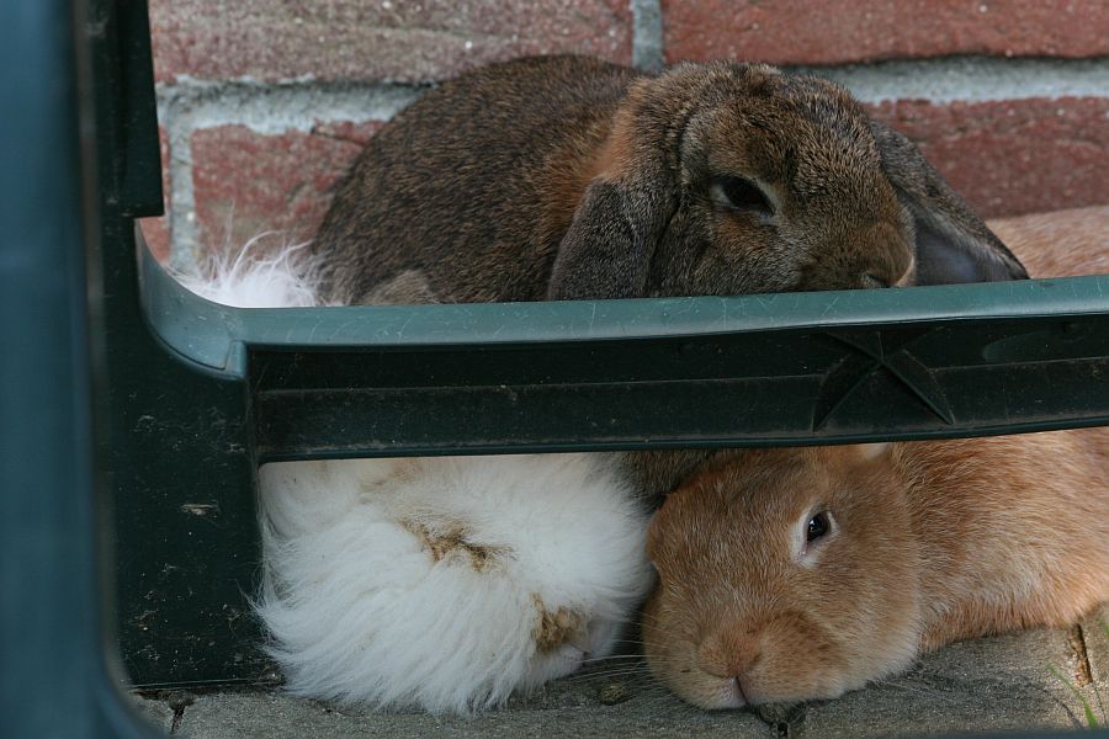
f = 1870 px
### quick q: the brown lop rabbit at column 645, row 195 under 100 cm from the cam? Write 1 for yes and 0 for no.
1

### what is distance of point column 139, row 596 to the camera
About 67.4 cm

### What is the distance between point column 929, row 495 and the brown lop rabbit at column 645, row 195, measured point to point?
About 16.9 cm

